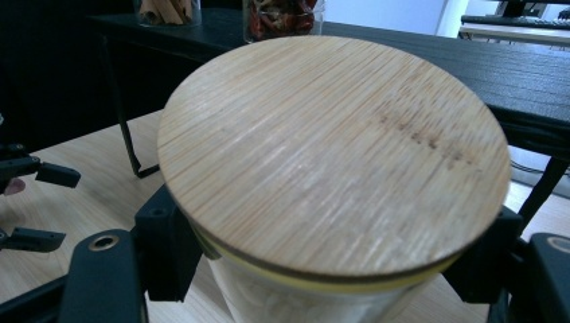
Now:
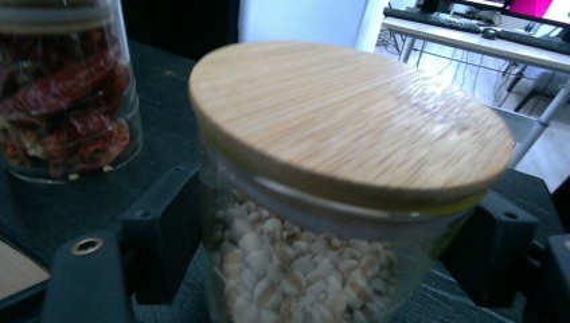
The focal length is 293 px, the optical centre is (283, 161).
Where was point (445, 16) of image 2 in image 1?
[534, 18]
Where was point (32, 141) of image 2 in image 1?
[277, 15]
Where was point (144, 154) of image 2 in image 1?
hidden
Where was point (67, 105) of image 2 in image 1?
out of view
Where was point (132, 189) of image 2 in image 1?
hidden
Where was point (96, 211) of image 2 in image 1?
hidden
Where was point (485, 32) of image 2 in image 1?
out of view
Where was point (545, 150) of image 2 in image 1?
out of view
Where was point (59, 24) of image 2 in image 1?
out of view
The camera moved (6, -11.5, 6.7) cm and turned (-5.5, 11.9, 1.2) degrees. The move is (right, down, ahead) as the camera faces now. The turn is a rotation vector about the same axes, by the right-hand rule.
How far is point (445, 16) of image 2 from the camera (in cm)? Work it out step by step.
Match in image 1: (534, 18)
Lens distortion: small
With the camera's turn undone = (534, 18) rotated by (5.5, -11.9, -1.2) degrees = (449, 0)
Parallax in y = 0 − 16 = -16 px
Pixels from centre = 0 − 161 = -161 px
Depth = (focal length × move down − pixels from centre × move ahead) / parallax = (293 × (-11.5) − (-161) × 6.7) / (-16) = (-3369.5 − (-1078.7)) / (-16) = -2290.8 / (-16) = 143.2 cm
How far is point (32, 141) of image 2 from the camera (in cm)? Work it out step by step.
Match in image 1: (277, 15)
Lens distortion: small
With the camera's turn undone = (277, 15) rotated by (5.5, -11.9, -1.2) degrees = (209, -26)
Parallax in x = 209 − 32 = 177 px
Pixels from centre = 209 − 283 = -74 px
Depth = (focal length × move right − pixels from centre × move ahead) / parallax = (293 × 6 − (-74) × 6.7) / 177 = (1758 − (-495.8)) / 177 = 2253.8 / 177 = 12.7 cm
